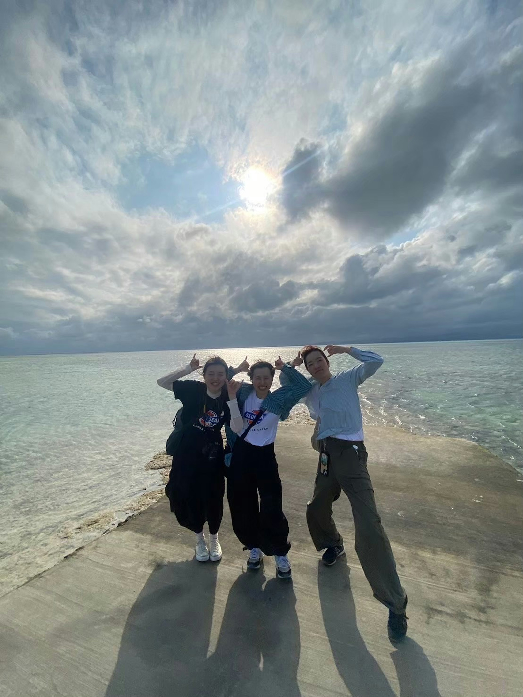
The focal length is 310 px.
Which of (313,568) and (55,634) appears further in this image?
(313,568)

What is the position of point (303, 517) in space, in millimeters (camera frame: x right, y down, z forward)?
(654, 2662, 4855)

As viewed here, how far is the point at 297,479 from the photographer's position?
21.1 ft

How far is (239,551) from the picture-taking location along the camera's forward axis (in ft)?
13.1

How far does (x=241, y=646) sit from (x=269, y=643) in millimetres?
233

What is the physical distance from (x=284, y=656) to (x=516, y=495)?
535cm

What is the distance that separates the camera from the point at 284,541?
3463mm

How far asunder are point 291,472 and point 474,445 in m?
5.53

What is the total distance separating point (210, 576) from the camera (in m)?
3.52

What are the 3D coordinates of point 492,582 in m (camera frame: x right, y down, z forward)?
(2.54, 2.58, 3.40)

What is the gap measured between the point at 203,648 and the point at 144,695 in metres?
0.51

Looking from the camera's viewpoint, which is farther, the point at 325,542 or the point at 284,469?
the point at 284,469

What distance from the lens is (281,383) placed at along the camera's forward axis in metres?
3.79

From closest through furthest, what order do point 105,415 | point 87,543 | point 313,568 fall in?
point 313,568 < point 87,543 < point 105,415

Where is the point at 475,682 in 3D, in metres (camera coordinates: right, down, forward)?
(1.61, 2.51, 2.33)

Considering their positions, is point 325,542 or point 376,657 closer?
point 376,657

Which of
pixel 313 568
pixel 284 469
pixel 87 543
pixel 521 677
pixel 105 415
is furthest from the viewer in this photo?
pixel 105 415

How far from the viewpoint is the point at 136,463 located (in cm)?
957

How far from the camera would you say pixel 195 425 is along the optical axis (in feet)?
12.1

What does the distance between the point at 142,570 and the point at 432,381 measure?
31375 millimetres

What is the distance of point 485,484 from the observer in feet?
19.8

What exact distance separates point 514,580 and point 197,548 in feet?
11.9

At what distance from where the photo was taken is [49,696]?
2.27 m
